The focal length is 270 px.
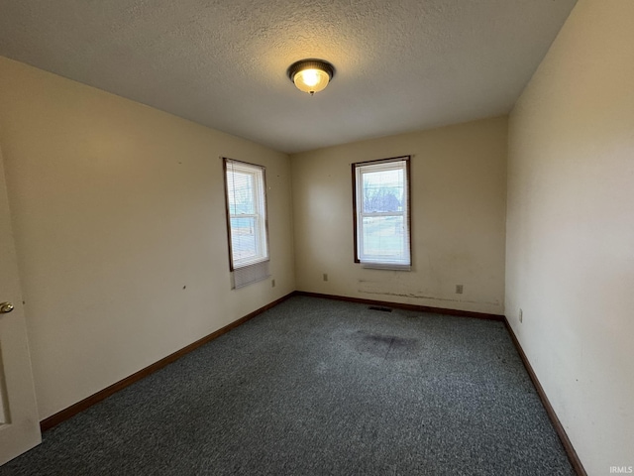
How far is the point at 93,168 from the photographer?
2080 millimetres

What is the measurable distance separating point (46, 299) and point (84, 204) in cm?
71

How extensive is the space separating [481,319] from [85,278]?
4.06m

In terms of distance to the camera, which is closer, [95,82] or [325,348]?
[95,82]

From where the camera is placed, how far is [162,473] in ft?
4.75

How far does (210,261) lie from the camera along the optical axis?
308 cm

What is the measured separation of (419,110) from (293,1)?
1.90 m

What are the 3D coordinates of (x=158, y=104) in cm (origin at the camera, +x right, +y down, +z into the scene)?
(-145, -122, 243)

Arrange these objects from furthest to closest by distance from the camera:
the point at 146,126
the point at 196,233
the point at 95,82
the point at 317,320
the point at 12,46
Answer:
1. the point at 317,320
2. the point at 196,233
3. the point at 146,126
4. the point at 95,82
5. the point at 12,46

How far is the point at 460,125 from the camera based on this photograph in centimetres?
327

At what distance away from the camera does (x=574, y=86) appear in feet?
4.73

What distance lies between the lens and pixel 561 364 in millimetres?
1607

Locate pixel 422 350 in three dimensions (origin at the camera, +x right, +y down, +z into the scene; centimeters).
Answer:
(105, 112, 264)

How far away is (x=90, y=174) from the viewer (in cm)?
206

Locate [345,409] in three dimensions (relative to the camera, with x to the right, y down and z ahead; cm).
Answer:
(20, 120, 187)

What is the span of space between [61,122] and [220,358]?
2322 millimetres

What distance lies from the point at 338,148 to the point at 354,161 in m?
0.33

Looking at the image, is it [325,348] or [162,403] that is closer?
[162,403]

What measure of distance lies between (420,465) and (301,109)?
289cm

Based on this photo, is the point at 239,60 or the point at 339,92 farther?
the point at 339,92

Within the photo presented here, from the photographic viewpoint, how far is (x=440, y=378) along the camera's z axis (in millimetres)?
2189

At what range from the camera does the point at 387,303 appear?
389cm

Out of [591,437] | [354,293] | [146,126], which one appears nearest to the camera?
[591,437]
